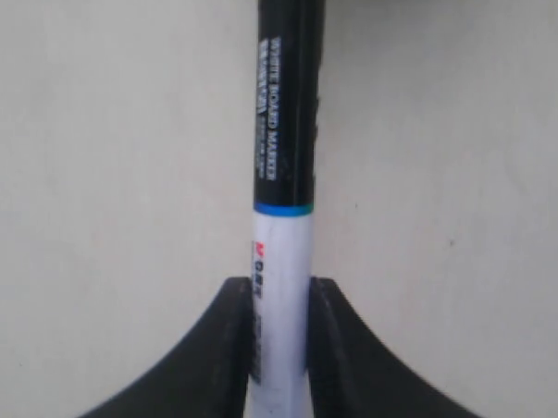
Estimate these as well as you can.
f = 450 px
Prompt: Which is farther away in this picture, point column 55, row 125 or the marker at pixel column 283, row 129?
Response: Point column 55, row 125 lies farther out.

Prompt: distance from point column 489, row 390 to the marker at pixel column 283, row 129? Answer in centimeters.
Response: 14cm or so.

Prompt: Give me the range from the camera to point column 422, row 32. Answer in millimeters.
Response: That's 127mm.

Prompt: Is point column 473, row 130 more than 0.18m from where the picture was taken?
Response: Nope.

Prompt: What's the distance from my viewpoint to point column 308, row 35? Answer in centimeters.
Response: The camera is 9cm from point column 308, row 35.

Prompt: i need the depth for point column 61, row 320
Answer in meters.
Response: Close to 0.23m.

